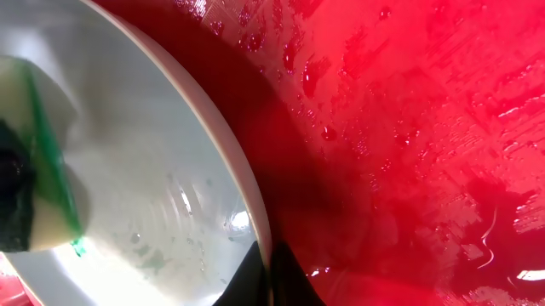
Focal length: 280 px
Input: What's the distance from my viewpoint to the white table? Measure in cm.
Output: White table not visible
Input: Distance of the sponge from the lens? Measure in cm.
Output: 12.6
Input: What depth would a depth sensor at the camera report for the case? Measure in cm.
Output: No case in this image
